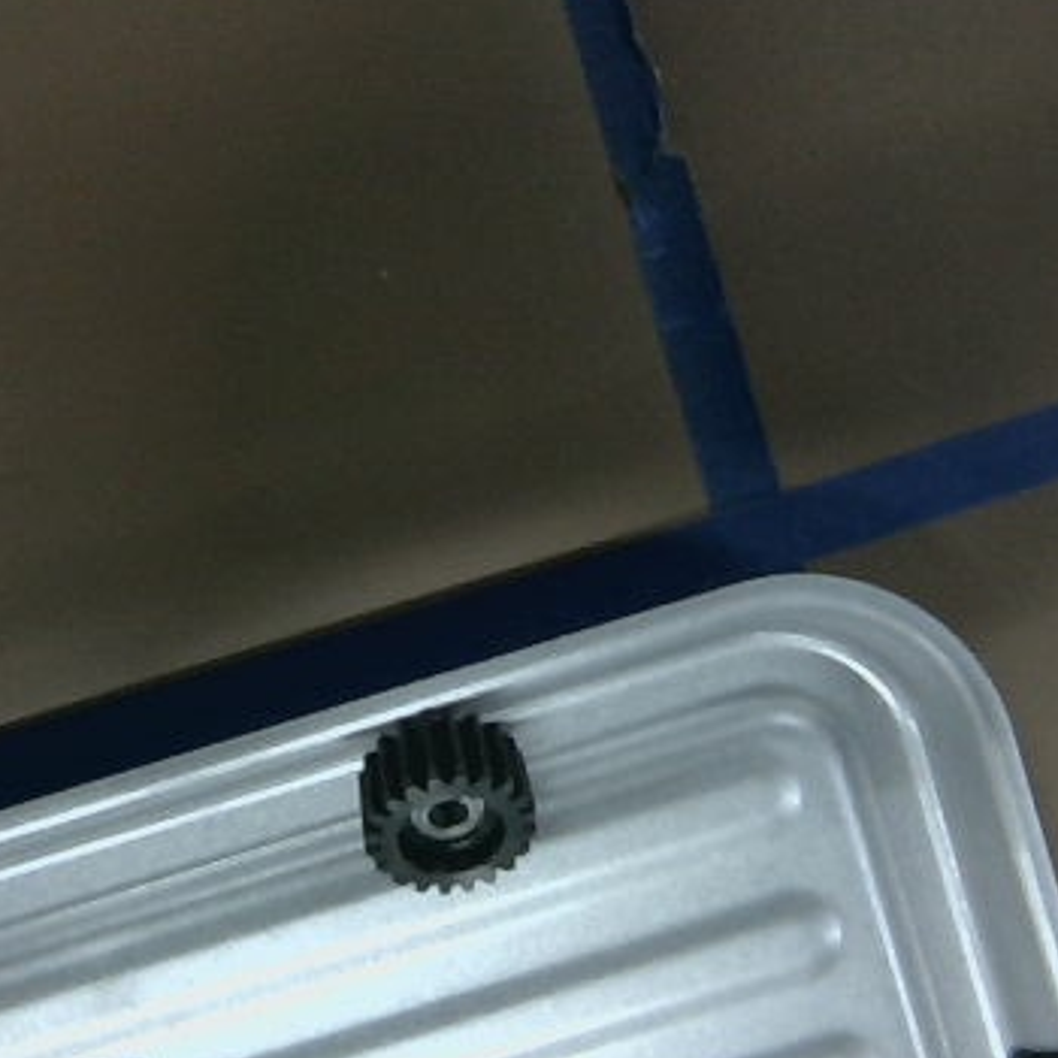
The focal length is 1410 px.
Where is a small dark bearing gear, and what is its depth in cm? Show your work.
Position in the image: (442, 784)
Edges: (441, 711), (453, 883)
Size in pixels = √((453 − 441)² + (883 − 711)²) = 172 px
Actual size ≈ 2.2 cm
Depth = focal length × actual size ÷ size in pixels = 1410 × 2.2 ÷ 172 = 18.0 cm
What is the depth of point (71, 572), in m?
0.189
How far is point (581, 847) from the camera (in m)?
0.190
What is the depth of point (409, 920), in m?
0.190
